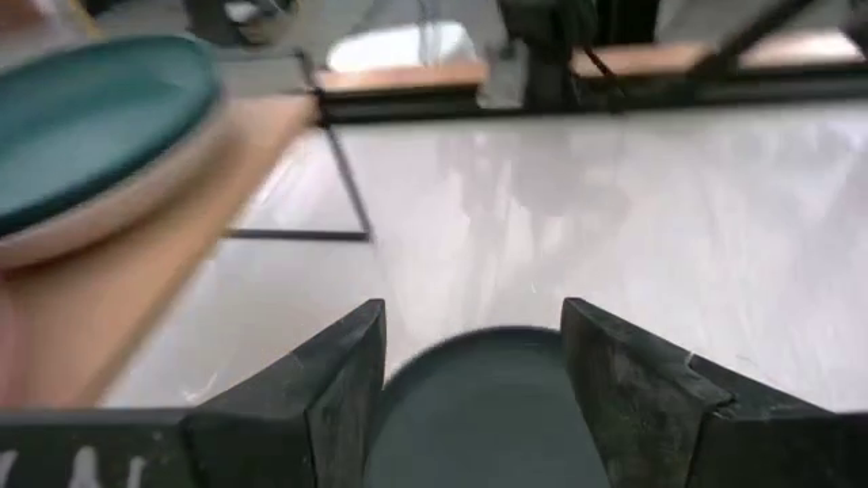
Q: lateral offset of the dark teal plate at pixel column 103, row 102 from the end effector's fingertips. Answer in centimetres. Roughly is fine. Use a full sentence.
The lateral move that lines the hand up with the dark teal plate at pixel column 103, row 102 is 22 centimetres to the left.
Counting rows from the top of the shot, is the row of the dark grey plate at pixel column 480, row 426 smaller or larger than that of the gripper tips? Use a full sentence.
The row number is larger for the dark grey plate at pixel column 480, row 426.
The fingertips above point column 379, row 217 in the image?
No.
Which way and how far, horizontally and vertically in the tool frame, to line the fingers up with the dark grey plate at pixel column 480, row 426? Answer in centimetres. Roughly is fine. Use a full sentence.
To line the gripper up with the dark grey plate at pixel column 480, row 426 in its own frame, it should move 2 centimetres to the right and 14 centimetres down.
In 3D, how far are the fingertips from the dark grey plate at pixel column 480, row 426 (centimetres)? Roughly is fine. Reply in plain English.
Straight-line range from the fingertips to the dark grey plate at pixel column 480, row 426: 18 centimetres.
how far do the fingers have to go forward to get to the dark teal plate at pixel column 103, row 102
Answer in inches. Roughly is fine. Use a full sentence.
Measured along the approach axis, the fingertips are short of the dark teal plate at pixel column 103, row 102 by 7 inches.
